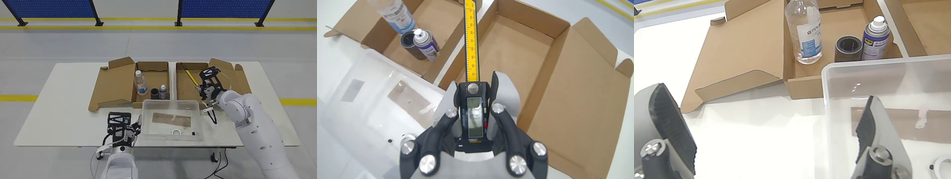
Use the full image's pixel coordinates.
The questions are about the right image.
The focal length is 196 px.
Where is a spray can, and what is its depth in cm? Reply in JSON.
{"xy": [876, 38], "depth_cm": 34.6}
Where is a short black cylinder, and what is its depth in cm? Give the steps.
Position in the image: (848, 48)
Edges: (835, 49), (862, 49)
Apparent span = 862 - 835 = 27 px
Actual span ≈ 5.0 cm
Distance = focal length * actual span / apparent span = 196 * 5.0 / 27 = 36.3 cm
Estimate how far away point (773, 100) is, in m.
0.427
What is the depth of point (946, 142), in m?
0.303
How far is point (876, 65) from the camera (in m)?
0.304
